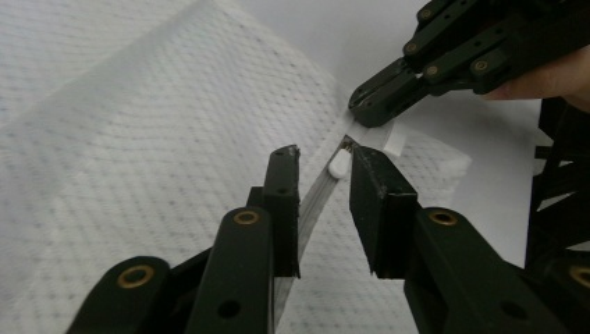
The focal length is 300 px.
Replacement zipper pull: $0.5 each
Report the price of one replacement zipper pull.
$0.5
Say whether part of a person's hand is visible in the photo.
Yes, at the right edge.
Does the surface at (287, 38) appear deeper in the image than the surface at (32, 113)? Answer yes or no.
Yes.
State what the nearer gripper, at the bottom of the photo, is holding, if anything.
It doesn't appear to be holding anything; its jaws are open around a small white zipper pull.
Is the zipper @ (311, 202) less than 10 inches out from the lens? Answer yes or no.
Yes.
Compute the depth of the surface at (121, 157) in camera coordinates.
5.4 inches.
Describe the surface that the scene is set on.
A white mesh-textured material lies on a plain, pale surface.
